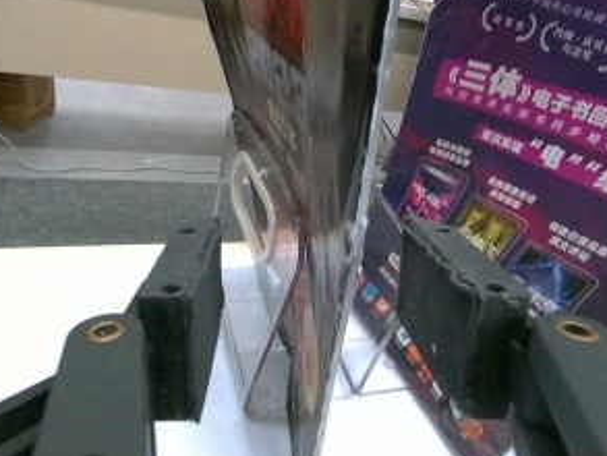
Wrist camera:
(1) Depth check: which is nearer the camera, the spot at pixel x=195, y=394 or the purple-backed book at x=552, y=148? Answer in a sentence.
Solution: The closer one is the spot at pixel x=195, y=394.
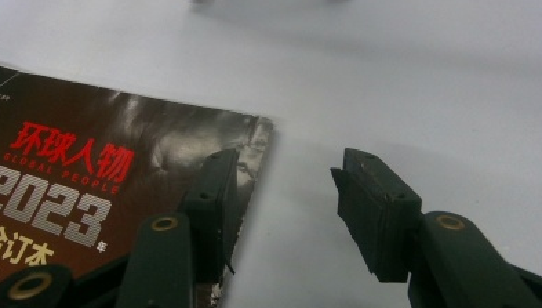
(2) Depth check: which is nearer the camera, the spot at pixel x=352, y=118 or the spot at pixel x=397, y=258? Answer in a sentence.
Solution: The closer one is the spot at pixel x=397, y=258.
